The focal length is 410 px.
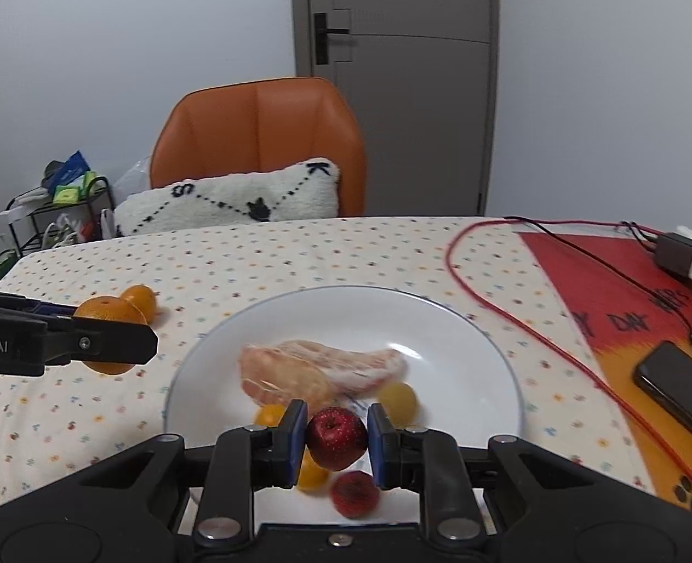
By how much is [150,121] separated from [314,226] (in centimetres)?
164.8

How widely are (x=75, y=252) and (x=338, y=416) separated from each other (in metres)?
0.548

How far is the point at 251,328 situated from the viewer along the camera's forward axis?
28.9 centimetres

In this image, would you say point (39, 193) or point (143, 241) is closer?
point (143, 241)

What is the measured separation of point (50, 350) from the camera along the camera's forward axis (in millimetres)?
113

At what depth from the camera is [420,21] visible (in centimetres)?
150.6

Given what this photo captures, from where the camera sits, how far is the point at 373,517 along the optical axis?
187 millimetres

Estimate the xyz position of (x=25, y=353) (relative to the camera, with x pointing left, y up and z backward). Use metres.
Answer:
(0.108, -0.022, -0.104)

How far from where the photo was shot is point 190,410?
0.226 m

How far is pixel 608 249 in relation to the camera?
453 mm

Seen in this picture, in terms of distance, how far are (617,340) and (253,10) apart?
1817 millimetres

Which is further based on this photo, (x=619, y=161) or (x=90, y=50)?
(x=90, y=50)

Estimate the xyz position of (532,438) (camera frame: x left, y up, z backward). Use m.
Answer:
(-0.121, -0.099, -0.230)

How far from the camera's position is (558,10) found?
98.6cm

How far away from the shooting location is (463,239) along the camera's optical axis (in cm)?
47.0

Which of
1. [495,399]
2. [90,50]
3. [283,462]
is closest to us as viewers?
[283,462]

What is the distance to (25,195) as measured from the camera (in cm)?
162.6

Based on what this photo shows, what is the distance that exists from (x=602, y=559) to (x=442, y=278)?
0.363 m

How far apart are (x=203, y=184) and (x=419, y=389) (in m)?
0.693

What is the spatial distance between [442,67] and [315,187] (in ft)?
3.976

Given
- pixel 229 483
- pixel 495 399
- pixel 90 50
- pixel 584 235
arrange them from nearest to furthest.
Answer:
pixel 229 483
pixel 495 399
pixel 584 235
pixel 90 50

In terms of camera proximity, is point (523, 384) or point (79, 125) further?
point (79, 125)

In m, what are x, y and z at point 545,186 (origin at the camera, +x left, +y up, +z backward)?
(-0.702, 0.346, -1.293)
